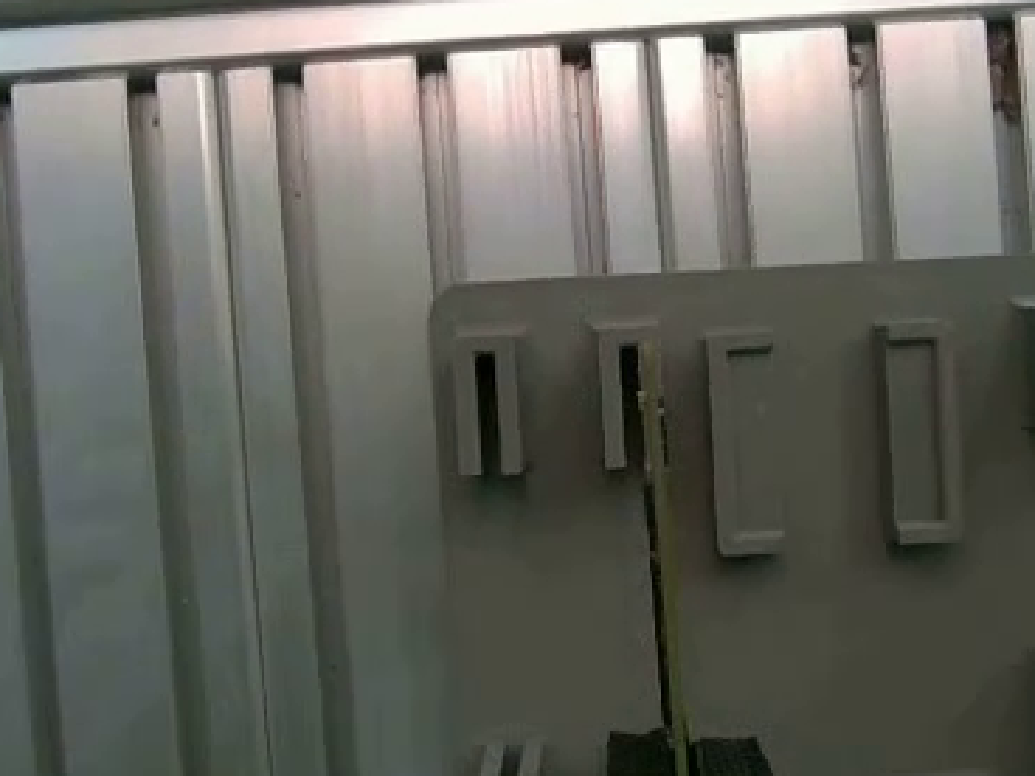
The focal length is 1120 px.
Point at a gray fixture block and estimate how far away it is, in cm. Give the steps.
Pixel: (926, 459)
Endpoints: (914, 322), (928, 544)
Apparent size = √((928 − 914)² + (544 − 322)²) = 222 px
Actual size ≈ 5.8 cm
Depth = focal length × actual size / apparent size = 1120 × 5.8 / 222 = 29.3 cm
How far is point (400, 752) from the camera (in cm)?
30.5
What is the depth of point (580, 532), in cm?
29.9
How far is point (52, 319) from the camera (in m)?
0.30
